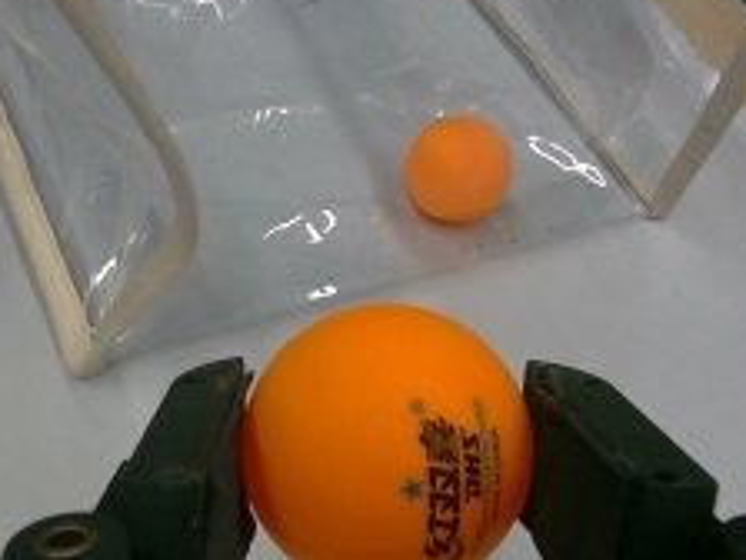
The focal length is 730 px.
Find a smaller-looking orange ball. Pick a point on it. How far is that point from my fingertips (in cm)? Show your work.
Where the fingertips would meet: at (382, 418), depth ≈ 11.2 cm
Smaller-looking orange ball: at (461, 155), depth ≈ 26.4 cm
Forward = object depth - fingertip depth = 26.4 - 11.2 = 15.2 cm
Right of the fingertips ≈ 4.1 cm
Down from the fingertips ≈ -8.7 cm
Straight-line distance = √(forward² + right² + down²) = √(15.2² + 4.1² + (-8.7)²) = 18.0 cm
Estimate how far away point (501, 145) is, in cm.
26.8
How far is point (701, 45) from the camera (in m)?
0.377
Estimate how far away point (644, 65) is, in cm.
35.9
